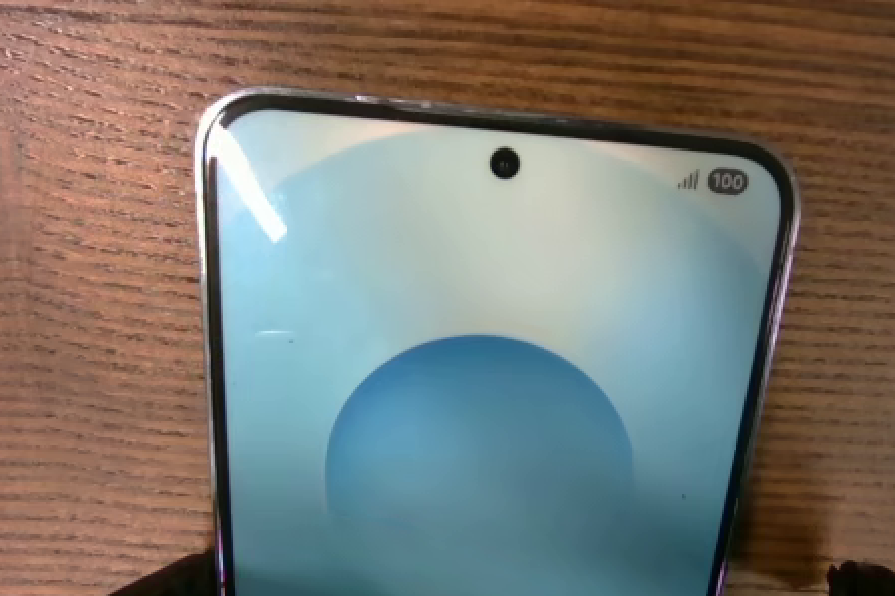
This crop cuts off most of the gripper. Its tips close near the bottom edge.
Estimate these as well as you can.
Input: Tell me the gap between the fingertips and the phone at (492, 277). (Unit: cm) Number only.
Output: 4.6
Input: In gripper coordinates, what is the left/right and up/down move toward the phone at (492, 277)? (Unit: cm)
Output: 0.6 to the left, 4.5 up
